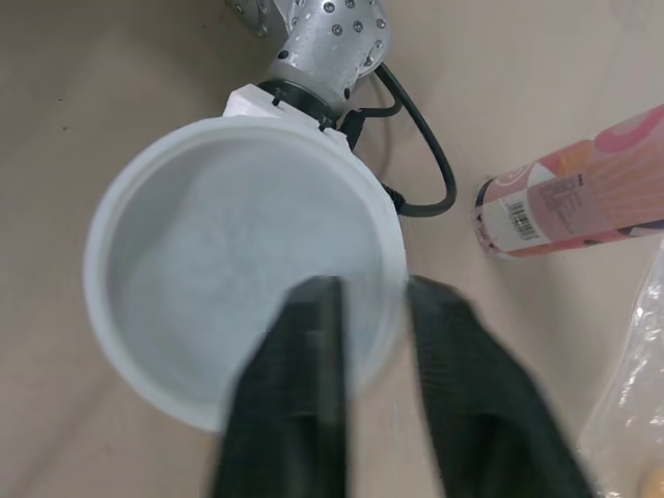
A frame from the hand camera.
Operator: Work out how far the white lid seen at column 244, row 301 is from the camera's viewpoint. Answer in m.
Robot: Its depth is about 0.111 m.
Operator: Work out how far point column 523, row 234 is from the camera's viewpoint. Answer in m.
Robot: Its depth is about 0.270 m.
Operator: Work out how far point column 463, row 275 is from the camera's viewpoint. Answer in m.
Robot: Its depth is about 0.290 m.
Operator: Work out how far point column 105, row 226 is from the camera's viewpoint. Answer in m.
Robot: Its depth is about 0.088 m.
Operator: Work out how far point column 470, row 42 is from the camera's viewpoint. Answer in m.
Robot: Its depth is about 0.321 m.
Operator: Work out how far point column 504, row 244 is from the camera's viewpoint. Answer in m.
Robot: Its depth is about 0.288 m.
